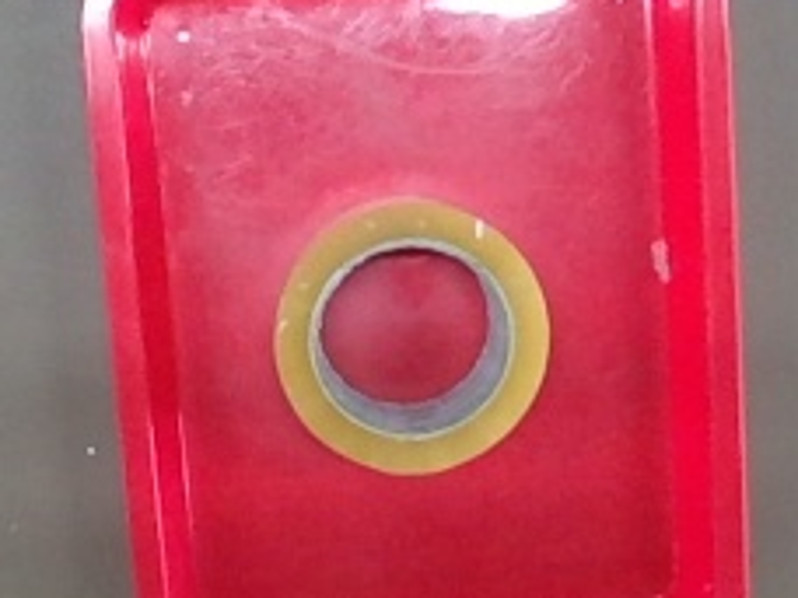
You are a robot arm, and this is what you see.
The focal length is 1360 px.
<question>How wide must the gripper open to fit around the tape? (in inches) Answer in JSON.</question>
<answer>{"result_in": 4.4}</answer>
<question>Compute the depth of the tray in camera coordinates. (in inches) Answer in JSON.</question>
<answer>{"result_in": 24.3}</answer>
